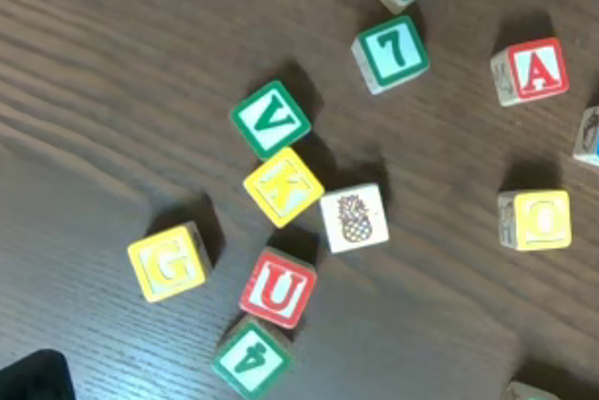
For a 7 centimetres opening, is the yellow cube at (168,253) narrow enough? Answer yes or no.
yes
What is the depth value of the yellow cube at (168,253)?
31.2 centimetres
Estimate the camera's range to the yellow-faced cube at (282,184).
32.0 centimetres
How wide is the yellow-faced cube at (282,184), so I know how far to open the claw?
3.0 centimetres
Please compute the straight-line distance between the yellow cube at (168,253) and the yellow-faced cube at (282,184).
6.5 centimetres
